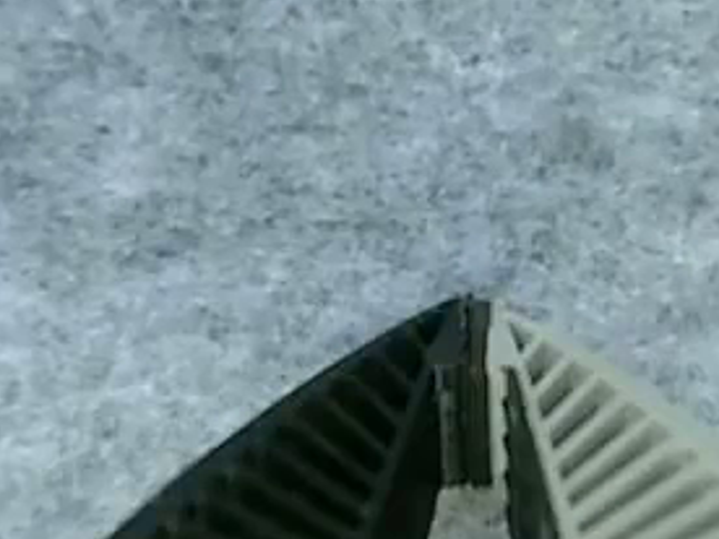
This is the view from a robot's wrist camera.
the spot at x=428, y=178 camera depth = 4.9 in
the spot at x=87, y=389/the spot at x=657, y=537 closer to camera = the spot at x=657, y=537
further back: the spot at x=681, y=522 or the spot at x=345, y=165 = the spot at x=345, y=165
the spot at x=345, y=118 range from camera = 4.8 in
